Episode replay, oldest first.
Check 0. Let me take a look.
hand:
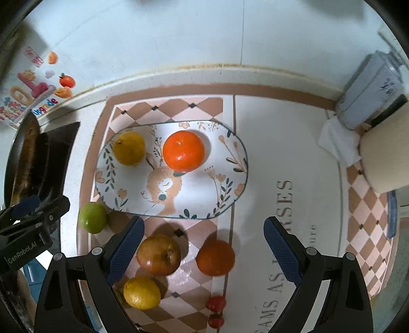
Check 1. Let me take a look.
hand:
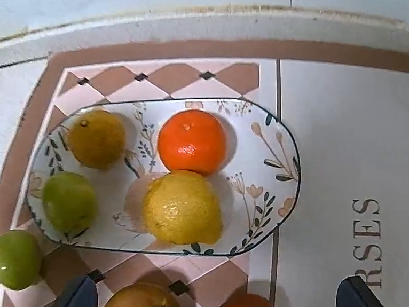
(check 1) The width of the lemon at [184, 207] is sixty-two millimetres.
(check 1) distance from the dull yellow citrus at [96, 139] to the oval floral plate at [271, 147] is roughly one hundred sixty-seven millimetres
